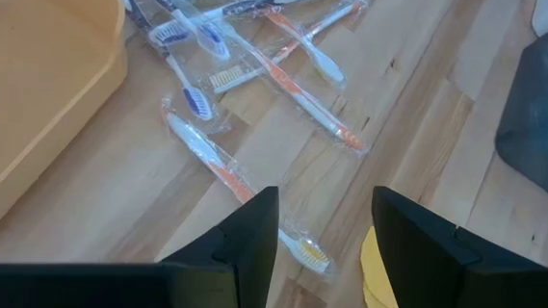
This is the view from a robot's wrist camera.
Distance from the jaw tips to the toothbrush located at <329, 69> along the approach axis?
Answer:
21.3 cm.
